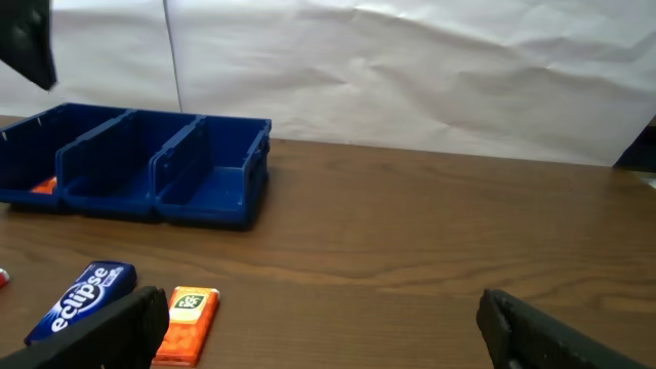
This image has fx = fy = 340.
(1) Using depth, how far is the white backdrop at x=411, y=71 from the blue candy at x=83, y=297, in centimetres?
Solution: 49.4
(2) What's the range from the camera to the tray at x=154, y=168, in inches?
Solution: 13.5
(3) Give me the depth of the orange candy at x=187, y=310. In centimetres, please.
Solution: 26.2
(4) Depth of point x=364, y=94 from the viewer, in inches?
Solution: 21.5
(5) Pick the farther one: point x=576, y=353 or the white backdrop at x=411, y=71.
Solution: white backdrop at x=411, y=71
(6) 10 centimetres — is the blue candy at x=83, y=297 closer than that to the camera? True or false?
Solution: False.
